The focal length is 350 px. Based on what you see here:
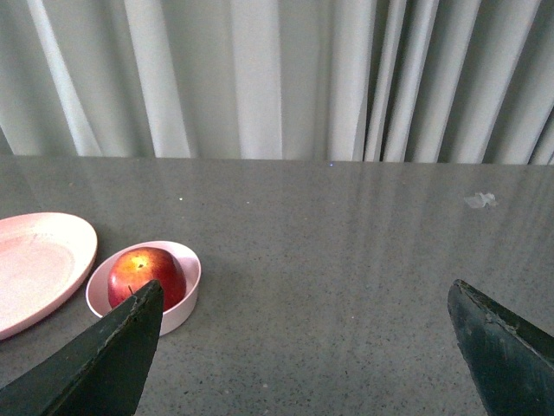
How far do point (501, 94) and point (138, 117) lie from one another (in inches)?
28.12

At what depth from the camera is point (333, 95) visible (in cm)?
64.8

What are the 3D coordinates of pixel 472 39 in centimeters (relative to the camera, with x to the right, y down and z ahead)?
(33.5, -29.7, 58.7)

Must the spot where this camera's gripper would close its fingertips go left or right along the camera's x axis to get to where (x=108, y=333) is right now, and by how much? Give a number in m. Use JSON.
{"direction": "left", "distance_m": 0.045}

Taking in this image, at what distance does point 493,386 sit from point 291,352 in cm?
28.8

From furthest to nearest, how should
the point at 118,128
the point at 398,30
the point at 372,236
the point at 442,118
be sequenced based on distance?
the point at 118,128 > the point at 442,118 > the point at 398,30 > the point at 372,236

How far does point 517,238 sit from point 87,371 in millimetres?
587

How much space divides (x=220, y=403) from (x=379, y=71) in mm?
567

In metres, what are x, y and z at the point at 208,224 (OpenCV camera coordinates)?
(-0.107, 0.020, 0.537)

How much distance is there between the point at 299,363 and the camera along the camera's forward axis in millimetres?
338

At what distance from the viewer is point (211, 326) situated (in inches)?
14.78

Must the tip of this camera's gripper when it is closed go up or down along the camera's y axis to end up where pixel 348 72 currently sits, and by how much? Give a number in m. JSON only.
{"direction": "up", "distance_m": 0.270}

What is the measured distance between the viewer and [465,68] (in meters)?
0.618

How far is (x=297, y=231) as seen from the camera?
520mm

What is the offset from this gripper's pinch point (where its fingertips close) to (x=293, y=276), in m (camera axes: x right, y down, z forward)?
(0.013, 0.060, 0.339)

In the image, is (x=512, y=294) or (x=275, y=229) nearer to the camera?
(x=512, y=294)

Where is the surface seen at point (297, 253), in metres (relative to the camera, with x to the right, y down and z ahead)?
(0.028, 0.057, 0.477)

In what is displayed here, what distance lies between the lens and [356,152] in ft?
2.285

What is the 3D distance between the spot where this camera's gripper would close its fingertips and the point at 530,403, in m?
0.056

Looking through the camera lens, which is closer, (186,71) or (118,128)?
(186,71)

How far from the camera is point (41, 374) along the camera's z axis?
6.4 cm

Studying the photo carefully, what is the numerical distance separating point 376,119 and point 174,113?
40.0 cm

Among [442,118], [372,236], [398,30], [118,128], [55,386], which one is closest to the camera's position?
[55,386]

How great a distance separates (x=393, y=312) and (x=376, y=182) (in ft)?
1.044

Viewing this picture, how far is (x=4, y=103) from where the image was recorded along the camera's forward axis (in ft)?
2.330

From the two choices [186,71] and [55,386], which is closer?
[55,386]

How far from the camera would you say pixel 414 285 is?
0.425 metres
